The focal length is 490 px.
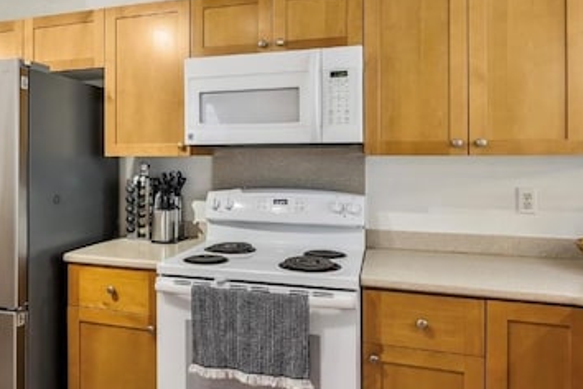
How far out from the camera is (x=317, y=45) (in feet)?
7.18

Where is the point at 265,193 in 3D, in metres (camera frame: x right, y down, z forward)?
(-0.13, -0.01, 2.42)

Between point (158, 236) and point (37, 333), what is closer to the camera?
point (37, 333)

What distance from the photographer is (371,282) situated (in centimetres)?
188

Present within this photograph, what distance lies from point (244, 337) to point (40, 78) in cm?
141

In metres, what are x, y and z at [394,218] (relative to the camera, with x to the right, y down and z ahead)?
(0.47, 0.11, 2.52)

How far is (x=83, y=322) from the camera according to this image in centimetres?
216

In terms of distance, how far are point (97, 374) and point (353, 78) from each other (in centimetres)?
171

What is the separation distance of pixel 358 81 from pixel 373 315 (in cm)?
92

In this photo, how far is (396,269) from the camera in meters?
2.05

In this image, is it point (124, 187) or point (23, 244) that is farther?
point (124, 187)

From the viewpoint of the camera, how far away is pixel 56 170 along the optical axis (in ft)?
7.13

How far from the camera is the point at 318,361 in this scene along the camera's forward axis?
6.14 feet

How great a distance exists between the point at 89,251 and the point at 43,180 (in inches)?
15.7

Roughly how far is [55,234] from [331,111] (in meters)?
1.37

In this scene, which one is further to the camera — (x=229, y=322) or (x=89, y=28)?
(x=89, y=28)

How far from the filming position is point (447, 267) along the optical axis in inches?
83.5

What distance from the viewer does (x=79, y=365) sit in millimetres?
2185

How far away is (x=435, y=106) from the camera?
7.01 feet

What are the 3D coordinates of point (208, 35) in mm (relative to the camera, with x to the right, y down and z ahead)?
(-396, -754, 2267)

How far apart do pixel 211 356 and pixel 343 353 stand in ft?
1.57
